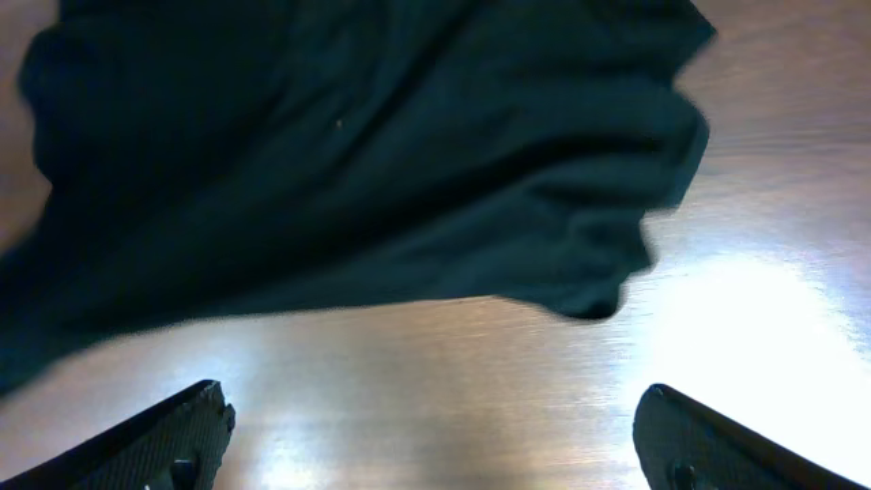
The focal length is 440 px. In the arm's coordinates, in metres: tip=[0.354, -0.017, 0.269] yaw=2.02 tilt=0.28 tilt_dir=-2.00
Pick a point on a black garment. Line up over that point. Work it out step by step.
Black garment: pixel (321, 154)
Spot straight below the gripper: (494, 215)
Offset right in the image ≈ -0.148 m
Offset up in the image ≈ 0.048 m
Image right, in the arm's axes = (cos(yaw), sin(yaw)) = (cos(2.02), sin(2.02)) = (-0.434, 0.901)
Image up, in the arm's axes = (-sin(yaw), cos(yaw)) = (-0.901, -0.434)
Move = offset right · image right + offset up · image up = -0.148 · (-0.434, 0.901) + 0.048 · (-0.901, -0.434) = (0.021, -0.154) m
New position = tip + move = (0.354, -0.017) + (0.021, -0.154) = (0.375, -0.171) m
Length of the move = √(0.021² + (-0.154)²) = 0.155 m
Lined up before the move (within 0.02 m)? 0.155 ≥ 0.02, so no
